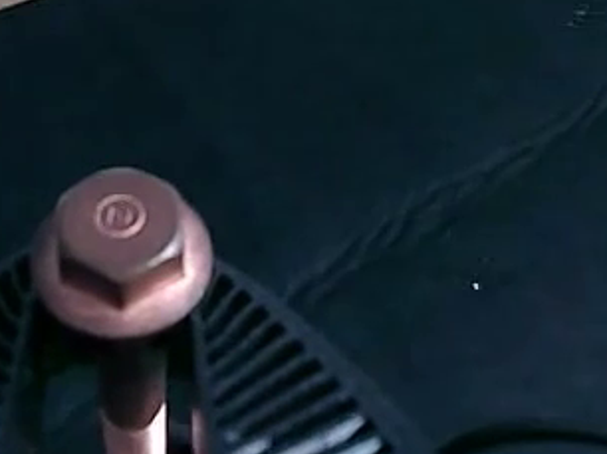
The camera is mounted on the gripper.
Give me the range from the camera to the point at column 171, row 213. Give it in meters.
0.111 meters
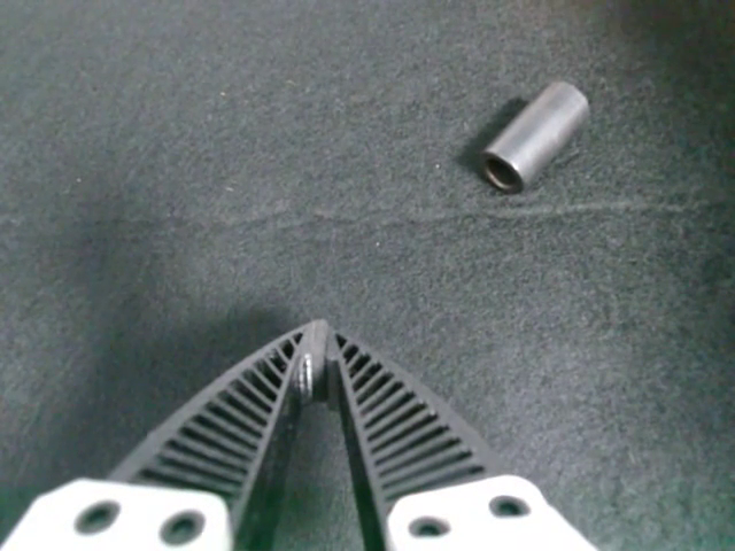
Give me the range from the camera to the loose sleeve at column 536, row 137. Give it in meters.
0.166 meters
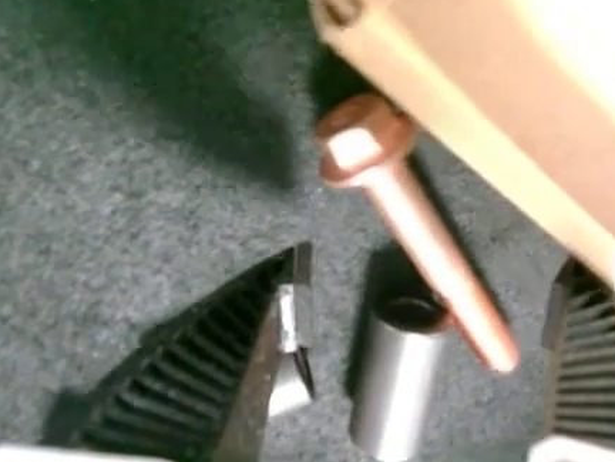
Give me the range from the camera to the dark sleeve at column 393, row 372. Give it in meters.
0.134 meters
